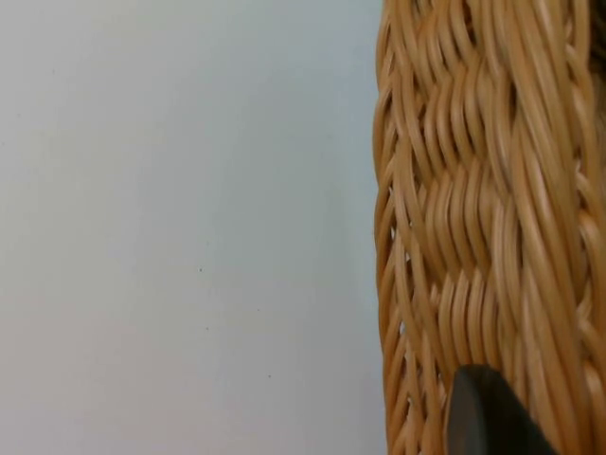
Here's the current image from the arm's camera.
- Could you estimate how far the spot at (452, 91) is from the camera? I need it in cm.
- That's 13 centimetres.
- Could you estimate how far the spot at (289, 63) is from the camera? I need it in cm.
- That's 39 centimetres.
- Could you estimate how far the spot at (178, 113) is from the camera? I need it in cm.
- That's 33 centimetres.
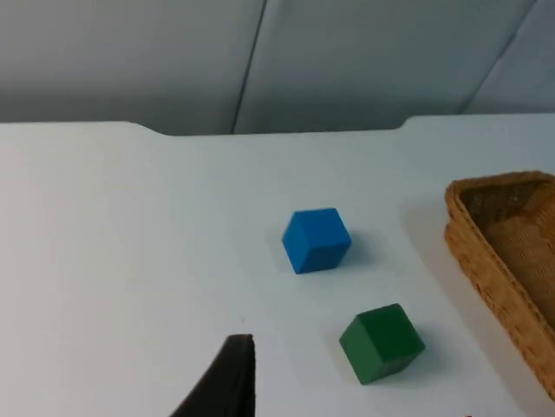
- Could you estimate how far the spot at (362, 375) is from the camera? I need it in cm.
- That's 49 centimetres.
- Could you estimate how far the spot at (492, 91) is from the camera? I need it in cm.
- That's 90 centimetres.
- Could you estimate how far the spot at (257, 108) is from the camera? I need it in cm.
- That's 76 centimetres.
